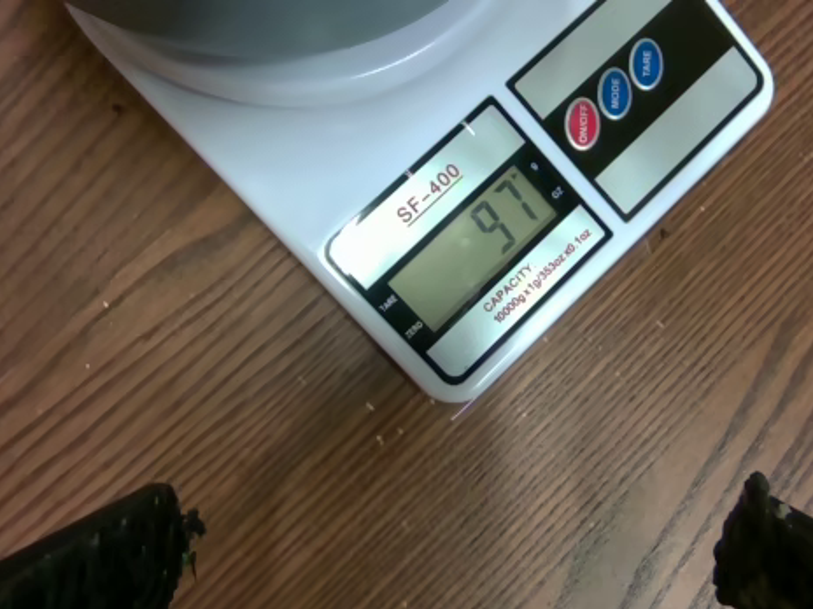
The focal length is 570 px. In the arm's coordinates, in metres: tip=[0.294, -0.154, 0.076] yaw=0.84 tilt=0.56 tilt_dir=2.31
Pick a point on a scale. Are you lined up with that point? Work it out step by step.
Scale: at (305, 158)
Spot straight below the gripper: (445, 449)
Error right in the image ≈ -0.041 m
Error up in the image ≈ 0.085 m
Image right, in the arm's axes = (cos(yaw), sin(yaw)) = (cos(0.84), sin(0.84)) = (0.667, 0.745)
Image up, in the arm's axes = (-sin(yaw), cos(yaw)) = (-0.745, 0.667)
Move = error right · image right + error up · image up = -0.041 · (0.667, 0.745) + 0.085 · (-0.745, 0.667) = (-0.091, 0.026) m
New position = tip + move = (0.294, -0.154) + (-0.091, 0.026) = (0.203, -0.128) m
Distance to move = √((-0.091)² + 0.026²) = 0.095 m
Lined up (within 0.02 m)? 0.095 ≥ 0.02, so no
